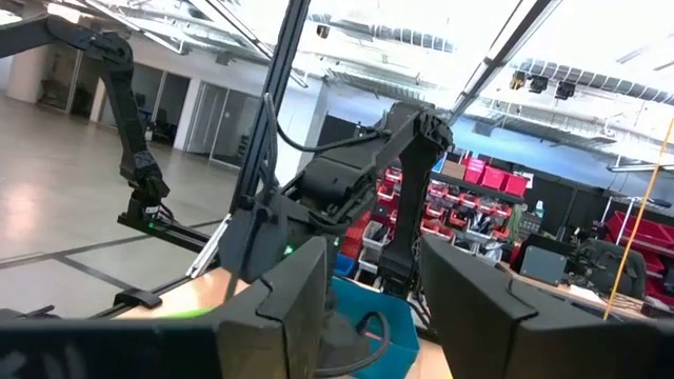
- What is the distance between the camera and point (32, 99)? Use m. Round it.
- ~4.7m
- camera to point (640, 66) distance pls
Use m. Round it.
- ~3.3m
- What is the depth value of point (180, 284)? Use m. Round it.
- ~0.6m
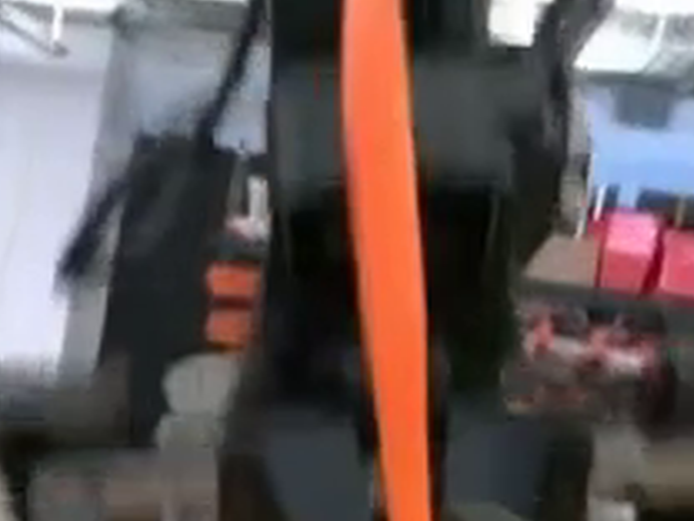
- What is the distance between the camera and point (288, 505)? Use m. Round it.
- ~0.2m
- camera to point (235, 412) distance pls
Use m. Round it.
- ~0.2m
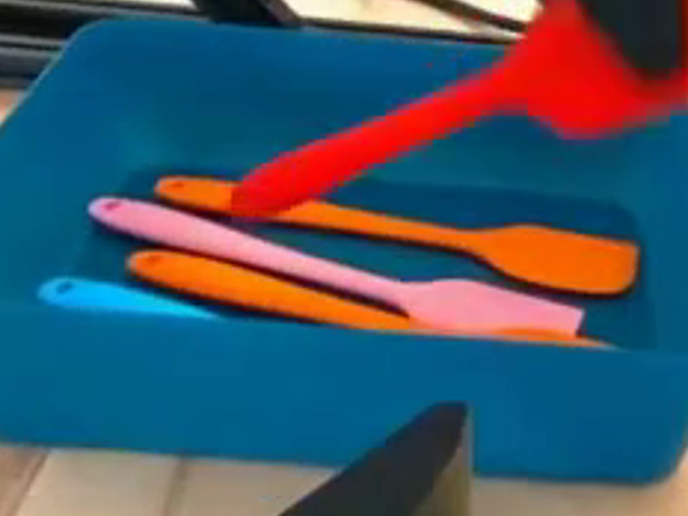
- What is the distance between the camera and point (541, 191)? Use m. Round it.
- ~0.4m
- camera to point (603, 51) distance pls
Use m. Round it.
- ~0.2m
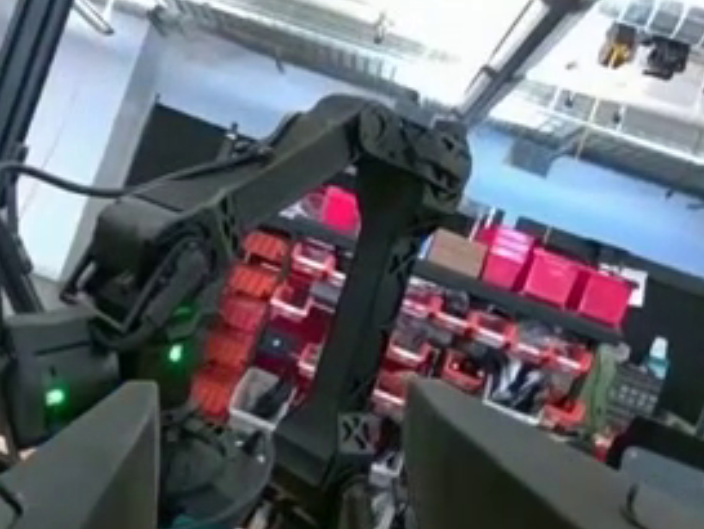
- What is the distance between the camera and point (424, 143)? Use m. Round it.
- ~0.6m
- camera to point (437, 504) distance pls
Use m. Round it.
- ~0.1m
